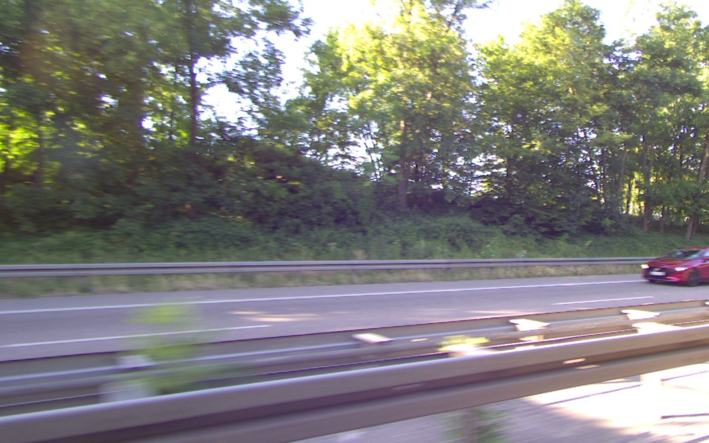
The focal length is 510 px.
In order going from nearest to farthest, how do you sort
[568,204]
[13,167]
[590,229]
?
1. [13,167]
2. [568,204]
3. [590,229]

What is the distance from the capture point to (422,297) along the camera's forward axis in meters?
13.2

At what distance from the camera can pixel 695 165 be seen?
110ft

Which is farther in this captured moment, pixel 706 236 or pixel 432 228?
pixel 706 236

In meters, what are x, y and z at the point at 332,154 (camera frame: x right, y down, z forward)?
(-1.41, -4.43, 35.63)

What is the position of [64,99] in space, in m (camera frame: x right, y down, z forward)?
(-9.85, -4.02, 18.83)

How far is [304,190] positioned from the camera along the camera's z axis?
21.1 meters

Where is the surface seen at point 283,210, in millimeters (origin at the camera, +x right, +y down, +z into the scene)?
(-2831, -435, 21262)

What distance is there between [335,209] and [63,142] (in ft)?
32.9

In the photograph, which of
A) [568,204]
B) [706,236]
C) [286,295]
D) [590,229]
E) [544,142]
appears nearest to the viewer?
[286,295]

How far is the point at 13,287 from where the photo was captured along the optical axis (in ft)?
45.5

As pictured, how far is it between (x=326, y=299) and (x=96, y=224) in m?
10.7

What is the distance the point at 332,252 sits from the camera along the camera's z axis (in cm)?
2063

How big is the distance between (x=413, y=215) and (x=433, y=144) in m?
3.71

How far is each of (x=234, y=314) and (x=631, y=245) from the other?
26621 millimetres

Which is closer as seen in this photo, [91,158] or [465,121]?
[91,158]

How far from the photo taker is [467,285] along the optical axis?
15987 millimetres

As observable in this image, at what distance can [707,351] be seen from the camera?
13.2 feet

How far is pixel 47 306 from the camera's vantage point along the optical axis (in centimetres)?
1141

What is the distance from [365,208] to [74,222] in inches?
421

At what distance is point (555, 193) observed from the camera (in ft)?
91.9

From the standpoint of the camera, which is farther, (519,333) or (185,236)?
(185,236)

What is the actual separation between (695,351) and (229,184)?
60.3 feet
